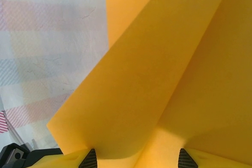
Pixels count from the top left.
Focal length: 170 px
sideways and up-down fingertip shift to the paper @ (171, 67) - right: 1.5 centimeters / up: 5.0 centimeters
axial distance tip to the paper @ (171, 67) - 0.5 centimeters
